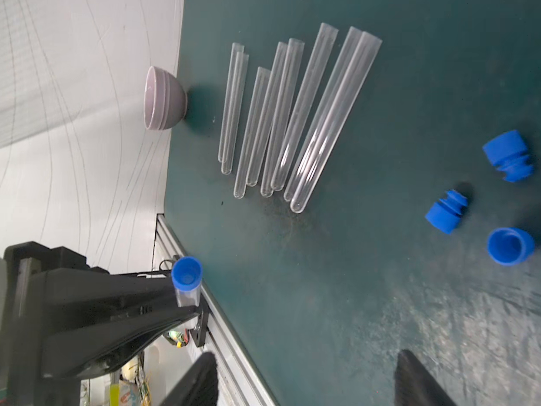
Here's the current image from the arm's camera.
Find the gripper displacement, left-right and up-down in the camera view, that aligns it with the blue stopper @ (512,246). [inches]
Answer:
4 right, 0 up
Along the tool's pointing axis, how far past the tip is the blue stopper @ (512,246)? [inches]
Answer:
2
